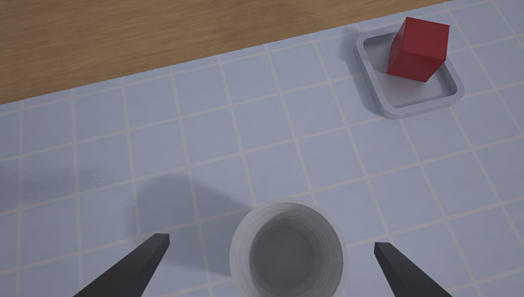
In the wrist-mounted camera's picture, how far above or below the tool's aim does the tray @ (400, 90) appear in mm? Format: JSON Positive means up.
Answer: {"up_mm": 47}
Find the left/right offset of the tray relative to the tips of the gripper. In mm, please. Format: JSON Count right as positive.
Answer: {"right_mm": 128}
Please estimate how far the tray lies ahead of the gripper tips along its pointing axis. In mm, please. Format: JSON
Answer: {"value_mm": 209}
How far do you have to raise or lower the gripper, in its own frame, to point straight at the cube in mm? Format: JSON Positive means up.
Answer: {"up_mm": 84}
